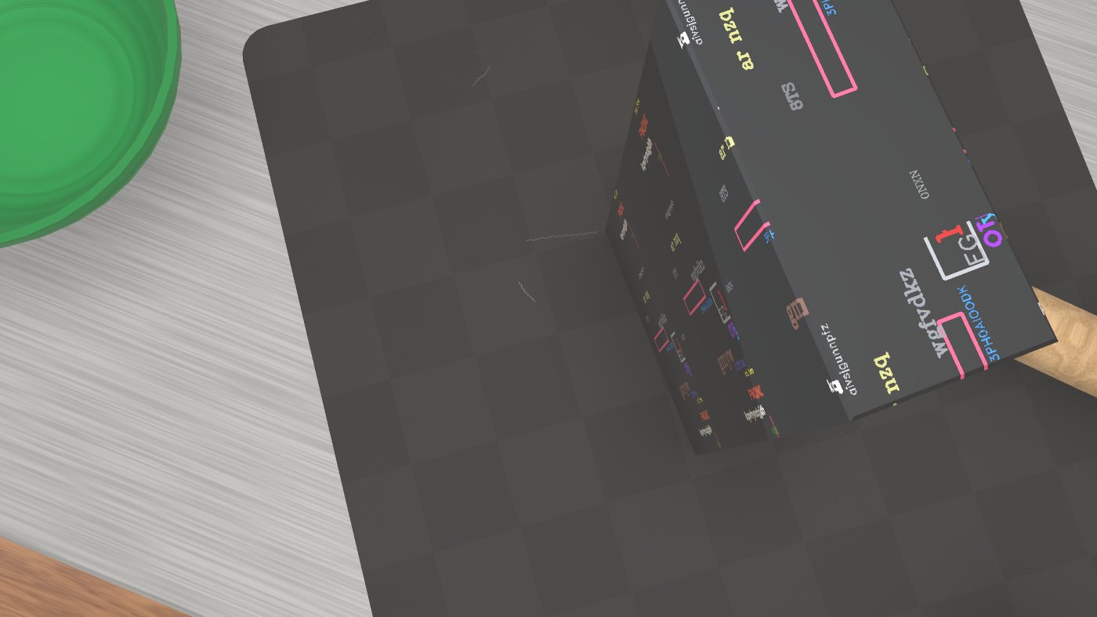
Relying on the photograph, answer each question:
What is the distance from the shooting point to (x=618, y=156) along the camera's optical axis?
1.130 ft

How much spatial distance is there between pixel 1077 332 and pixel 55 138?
36.4 cm

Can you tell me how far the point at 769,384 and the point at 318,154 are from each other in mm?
210

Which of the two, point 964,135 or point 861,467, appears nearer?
point 861,467

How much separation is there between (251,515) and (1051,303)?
0.280m

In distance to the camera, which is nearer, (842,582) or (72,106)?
(842,582)

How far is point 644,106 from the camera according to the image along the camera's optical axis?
21.8 cm

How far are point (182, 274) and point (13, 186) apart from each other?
0.069m

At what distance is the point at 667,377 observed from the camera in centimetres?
32.0

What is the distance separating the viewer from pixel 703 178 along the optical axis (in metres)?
0.192

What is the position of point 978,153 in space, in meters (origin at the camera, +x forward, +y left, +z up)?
(0.345, -0.160, 0.058)

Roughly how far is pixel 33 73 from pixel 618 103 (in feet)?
0.716

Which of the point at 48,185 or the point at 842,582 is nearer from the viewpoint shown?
the point at 842,582

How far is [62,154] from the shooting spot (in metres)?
0.340

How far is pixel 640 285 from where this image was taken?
308mm

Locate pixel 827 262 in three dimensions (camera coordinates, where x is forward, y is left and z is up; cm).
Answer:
(16.4, -4.9, 0.8)

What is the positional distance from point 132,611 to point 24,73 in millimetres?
777

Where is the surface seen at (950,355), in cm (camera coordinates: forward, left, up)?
(16.0, -6.9, -0.8)

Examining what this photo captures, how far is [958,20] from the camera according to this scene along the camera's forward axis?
1.165ft

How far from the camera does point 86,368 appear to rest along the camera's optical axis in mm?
329

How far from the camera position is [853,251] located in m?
0.164
